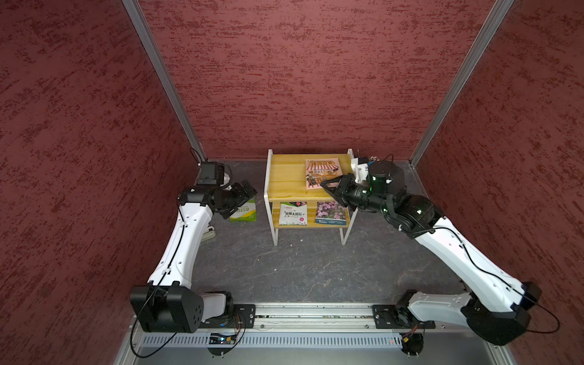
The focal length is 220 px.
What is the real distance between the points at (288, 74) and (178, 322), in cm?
86.8
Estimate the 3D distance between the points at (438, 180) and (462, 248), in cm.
76.0
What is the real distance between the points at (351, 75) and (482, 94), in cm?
48.1
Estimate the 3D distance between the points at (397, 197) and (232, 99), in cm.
82.7
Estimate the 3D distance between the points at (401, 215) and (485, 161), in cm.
59.6
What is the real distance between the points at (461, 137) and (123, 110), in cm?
125.5
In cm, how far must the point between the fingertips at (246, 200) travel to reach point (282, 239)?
25.9
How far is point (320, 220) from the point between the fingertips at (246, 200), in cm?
27.8
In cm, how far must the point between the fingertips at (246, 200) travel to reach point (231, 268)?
29.3
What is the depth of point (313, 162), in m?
0.76
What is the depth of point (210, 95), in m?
0.97
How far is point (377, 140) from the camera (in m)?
1.17
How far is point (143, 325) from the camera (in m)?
0.41
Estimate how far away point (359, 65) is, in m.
0.87
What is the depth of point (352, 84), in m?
0.93
